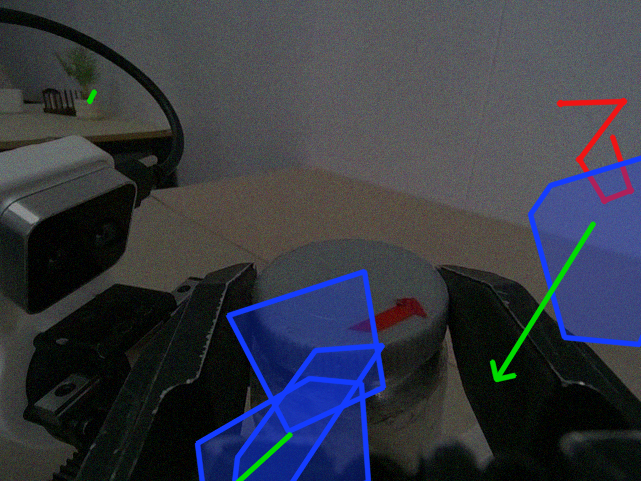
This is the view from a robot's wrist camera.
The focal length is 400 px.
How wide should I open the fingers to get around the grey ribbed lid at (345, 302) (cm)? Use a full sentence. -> From the image, the width of the grey ribbed lid at (345, 302) is estimated at 4.1cm.
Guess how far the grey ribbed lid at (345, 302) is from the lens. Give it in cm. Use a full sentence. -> The z-distance from the camera to the grey ribbed lid at (345, 302) is 8.5cm.
